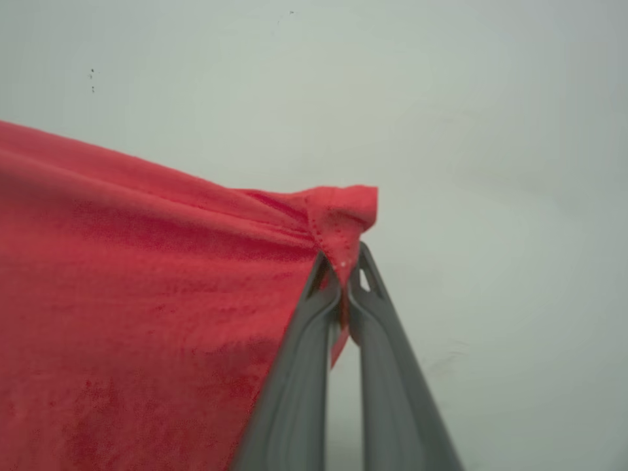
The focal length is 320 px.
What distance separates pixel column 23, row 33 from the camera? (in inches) Somewhere near 20.3 in.
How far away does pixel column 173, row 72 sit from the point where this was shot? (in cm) Maybe 50.5 cm.
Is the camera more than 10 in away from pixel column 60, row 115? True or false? true
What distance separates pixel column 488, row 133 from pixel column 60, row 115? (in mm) Looks like 681 mm.
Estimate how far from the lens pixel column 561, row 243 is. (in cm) I'd say 49.3 cm.
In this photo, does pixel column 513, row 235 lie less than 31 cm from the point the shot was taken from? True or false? false
